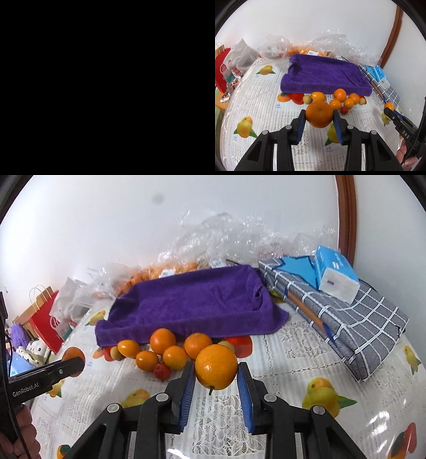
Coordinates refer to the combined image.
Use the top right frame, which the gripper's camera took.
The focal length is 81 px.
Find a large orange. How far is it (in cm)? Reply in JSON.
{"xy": [319, 114], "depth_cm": 10.0}
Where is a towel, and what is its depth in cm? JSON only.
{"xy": [324, 77], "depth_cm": 32.2}
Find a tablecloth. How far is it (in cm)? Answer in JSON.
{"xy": [258, 108], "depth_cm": 17.7}
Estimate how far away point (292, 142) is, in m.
0.062
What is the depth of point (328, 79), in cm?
31.8
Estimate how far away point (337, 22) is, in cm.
36.7
